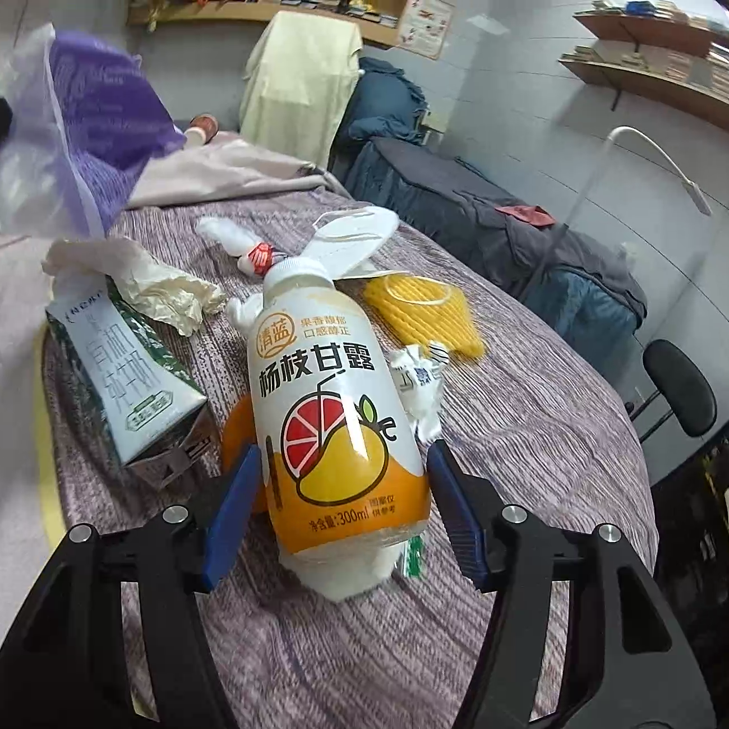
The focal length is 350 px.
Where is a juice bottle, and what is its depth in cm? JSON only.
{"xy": [340, 415], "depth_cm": 10.8}
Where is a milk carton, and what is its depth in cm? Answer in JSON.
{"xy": [132, 370], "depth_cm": 12.6}
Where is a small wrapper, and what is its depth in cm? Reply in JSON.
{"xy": [421, 381], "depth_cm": 20.4}
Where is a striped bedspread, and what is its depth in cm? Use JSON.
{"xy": [513, 449], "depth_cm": 20.4}
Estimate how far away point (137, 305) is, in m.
0.151
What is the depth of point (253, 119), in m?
1.143
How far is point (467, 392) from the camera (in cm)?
23.7
